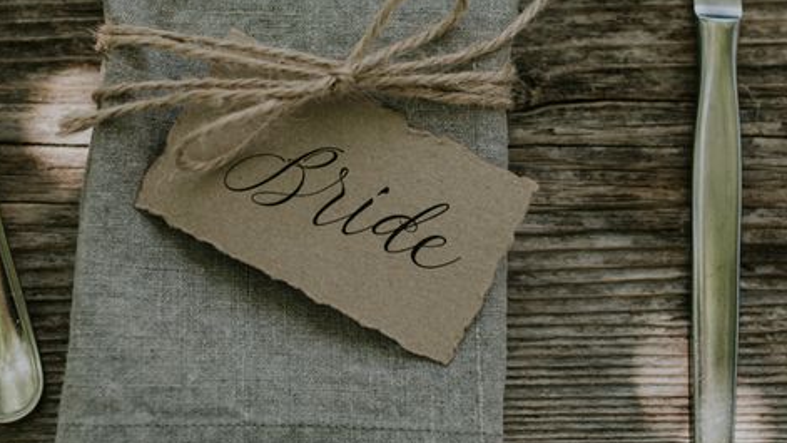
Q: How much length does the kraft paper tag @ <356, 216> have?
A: About 3.9 inches.
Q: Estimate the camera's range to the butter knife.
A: About 20.2 inches.
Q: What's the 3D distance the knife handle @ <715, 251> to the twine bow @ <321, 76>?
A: About 4.7 inches.
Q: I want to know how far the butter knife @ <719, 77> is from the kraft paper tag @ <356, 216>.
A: About 4.4 inches.
